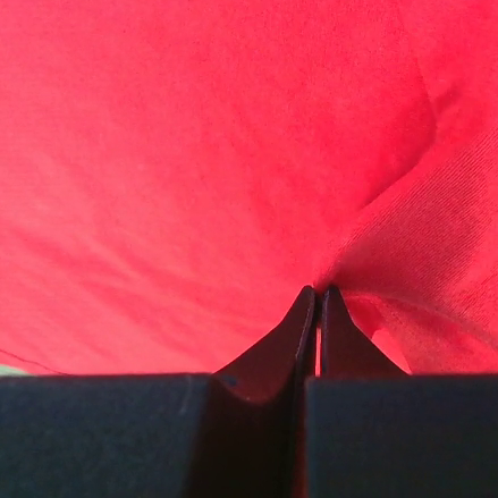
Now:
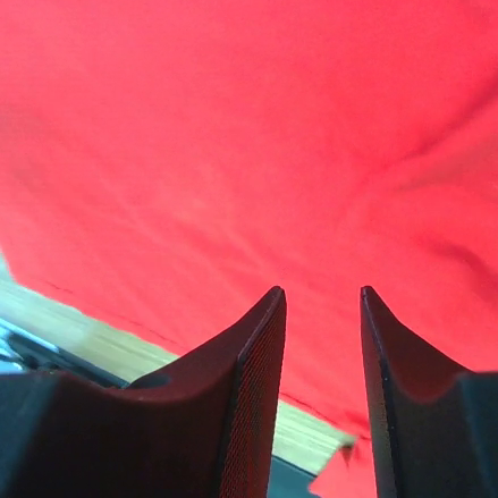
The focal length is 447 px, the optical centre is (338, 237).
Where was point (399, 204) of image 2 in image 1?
[299, 209]
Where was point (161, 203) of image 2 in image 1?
out of view
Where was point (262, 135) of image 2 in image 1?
[115, 122]
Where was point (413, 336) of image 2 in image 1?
on the gripper
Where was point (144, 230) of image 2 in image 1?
out of view
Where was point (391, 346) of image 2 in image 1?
on the gripper
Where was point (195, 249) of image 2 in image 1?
[46, 260]
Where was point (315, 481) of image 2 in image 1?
hidden
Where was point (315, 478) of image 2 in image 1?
hidden
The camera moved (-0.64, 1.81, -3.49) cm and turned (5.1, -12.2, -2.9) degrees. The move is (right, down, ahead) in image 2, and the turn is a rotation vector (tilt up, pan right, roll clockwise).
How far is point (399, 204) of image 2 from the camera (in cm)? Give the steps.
In image 1: (299, 209)
Lens distortion: small
Corrected for the turn = (299, 209) rotated by (-5.1, 12.2, 2.9) degrees = (395, 249)
Parallax in y = 249 − 204 = 45 px
Pixels from centre = 249 − 237 = 12 px
Depth = (focal length × move down − pixels from centre × move ahead) ÷ parallax = (447 × 1.81 − 12 × (-3.49)) ÷ 45 = (809.07 − (-41.88)) ÷ 45 = 850.95 ÷ 45 = 18.9 cm
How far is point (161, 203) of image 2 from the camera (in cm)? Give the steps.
In image 1: out of view, so can't triangulate
Depth by eye ≈ 26.3 cm
